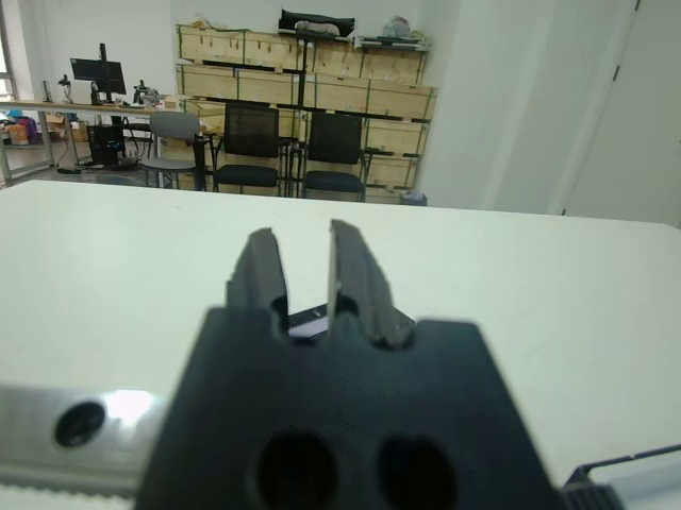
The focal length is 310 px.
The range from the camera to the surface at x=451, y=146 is 2451 mm.
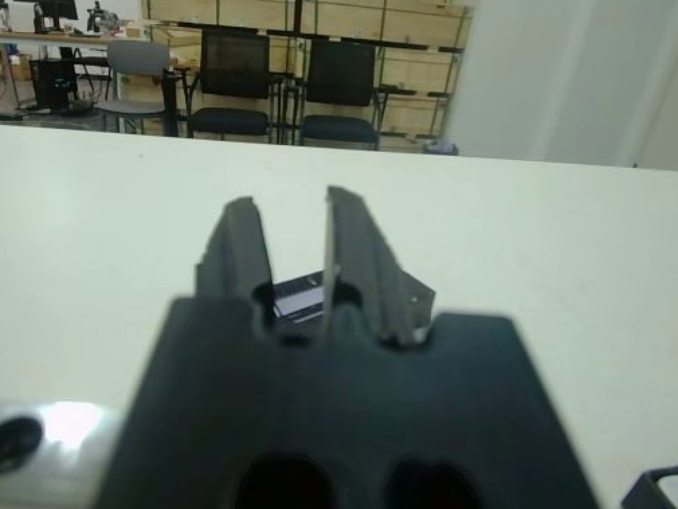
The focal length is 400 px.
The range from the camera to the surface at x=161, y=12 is 2451 mm.
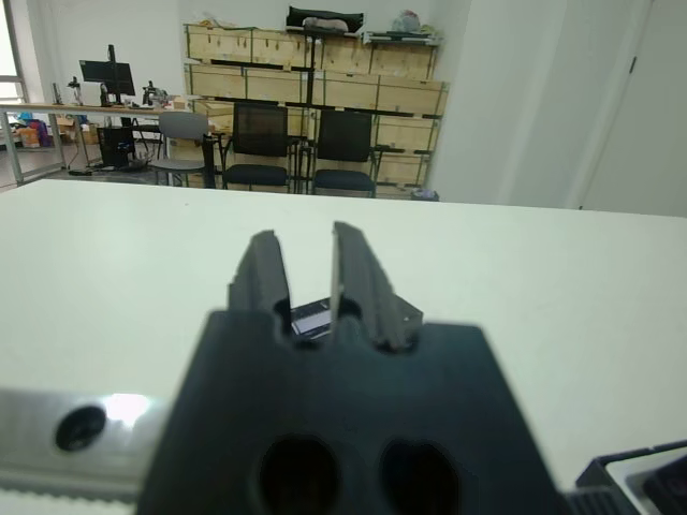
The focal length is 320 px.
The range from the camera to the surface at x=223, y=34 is 2456 mm.
